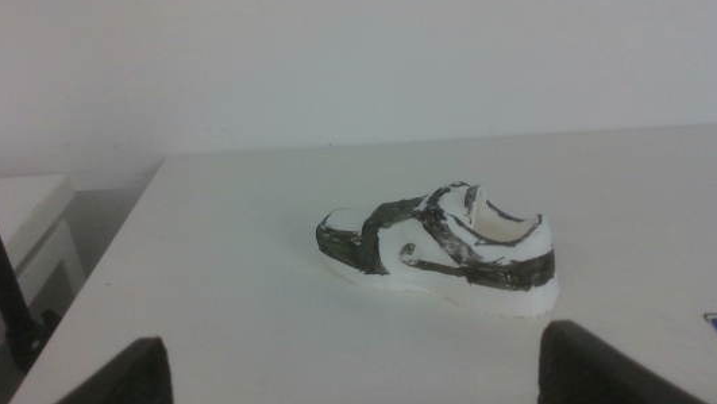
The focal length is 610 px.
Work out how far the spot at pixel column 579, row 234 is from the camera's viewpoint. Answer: approx. 47 centimeters
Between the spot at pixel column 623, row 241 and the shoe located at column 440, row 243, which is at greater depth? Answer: the spot at pixel column 623, row 241
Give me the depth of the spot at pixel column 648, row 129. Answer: approx. 64 centimeters
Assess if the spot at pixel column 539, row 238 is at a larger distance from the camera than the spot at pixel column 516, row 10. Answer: no
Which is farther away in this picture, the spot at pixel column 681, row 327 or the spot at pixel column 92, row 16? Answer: the spot at pixel column 92, row 16
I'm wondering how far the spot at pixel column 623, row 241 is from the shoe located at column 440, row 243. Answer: approx. 16 centimeters
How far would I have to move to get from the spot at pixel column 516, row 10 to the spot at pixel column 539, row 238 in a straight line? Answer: approx. 29 centimeters
